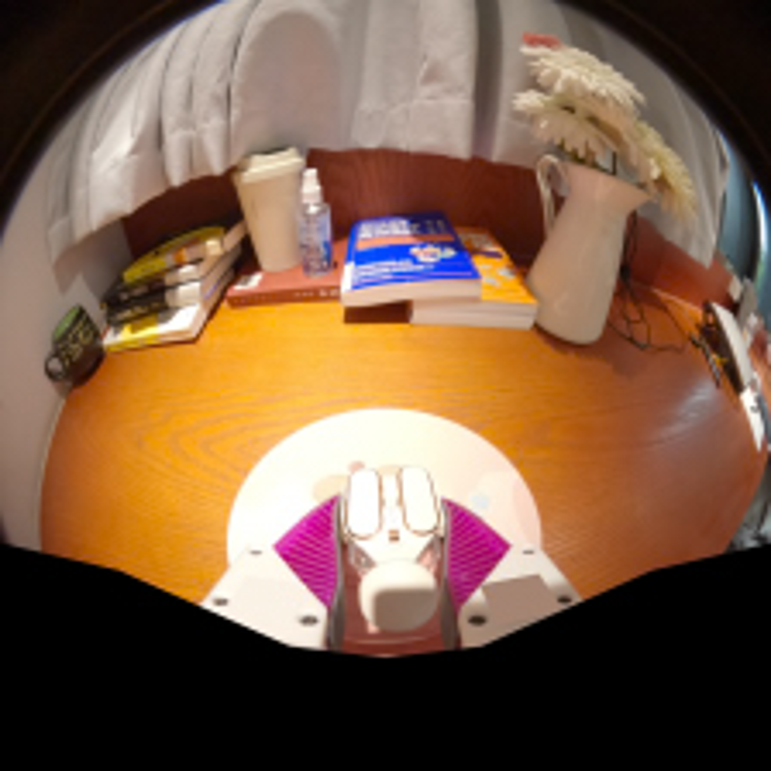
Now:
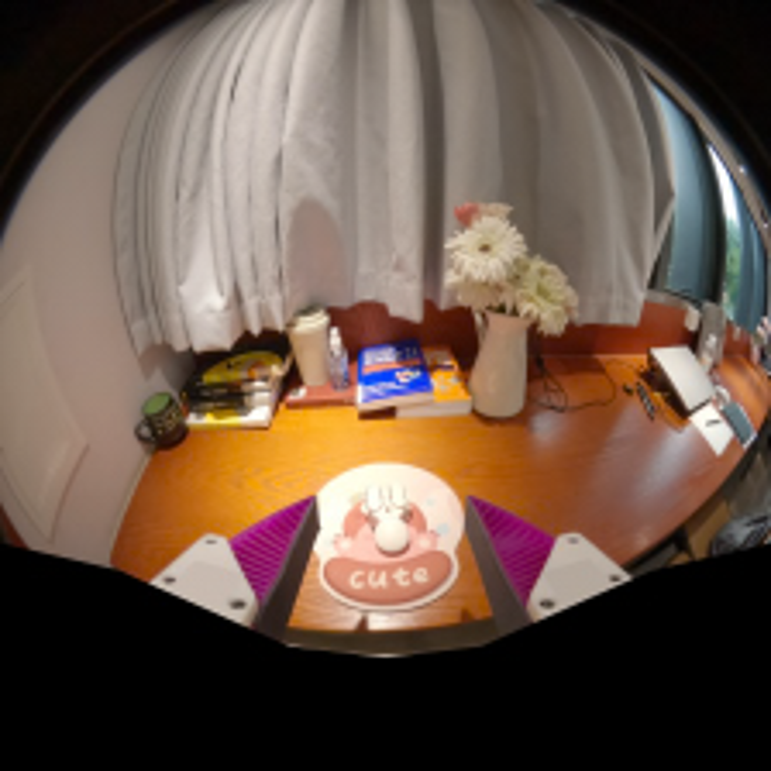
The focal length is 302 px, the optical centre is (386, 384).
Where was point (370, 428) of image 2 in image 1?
[362, 338]
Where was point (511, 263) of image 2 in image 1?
[630, 101]
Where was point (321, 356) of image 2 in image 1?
[288, 218]
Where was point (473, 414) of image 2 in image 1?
[536, 331]
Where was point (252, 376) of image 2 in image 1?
[181, 261]
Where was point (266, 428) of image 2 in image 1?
[192, 341]
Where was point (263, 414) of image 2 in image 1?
[189, 318]
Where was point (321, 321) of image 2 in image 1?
[290, 162]
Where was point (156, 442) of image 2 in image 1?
[69, 377]
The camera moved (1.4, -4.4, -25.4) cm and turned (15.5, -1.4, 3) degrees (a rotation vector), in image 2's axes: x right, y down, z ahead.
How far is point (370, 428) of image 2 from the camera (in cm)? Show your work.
Same point in image 1: (362, 338)
Lens distortion: small
Corrected for the turn = (362, 338) rotated by (-15.5, 1.4, -3) degrees = (369, 421)
Disparity in y = 421 - 428 = -7 px, too small to triangulate
Depth ≈ 56.9 cm
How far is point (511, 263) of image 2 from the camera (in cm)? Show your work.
Same point in image 1: (630, 101)
Lens distortion: too large to triangulate
Depth ≈ 36.2 cm
